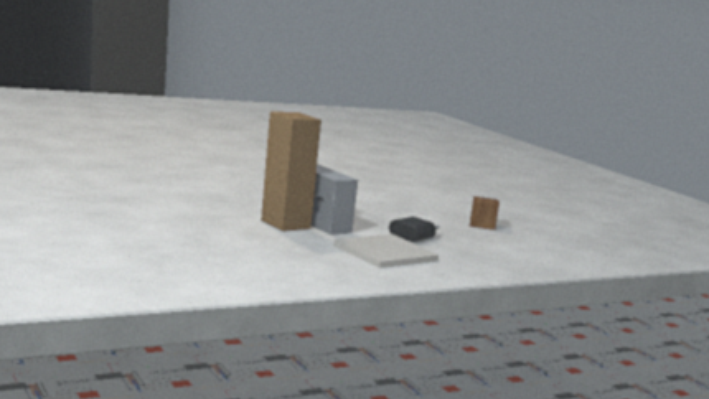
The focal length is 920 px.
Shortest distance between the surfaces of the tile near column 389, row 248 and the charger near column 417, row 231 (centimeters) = 1.4
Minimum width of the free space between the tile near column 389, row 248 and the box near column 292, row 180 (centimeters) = 5.6
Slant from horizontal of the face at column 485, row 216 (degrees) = 90
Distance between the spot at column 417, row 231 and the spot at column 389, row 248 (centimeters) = 6.1
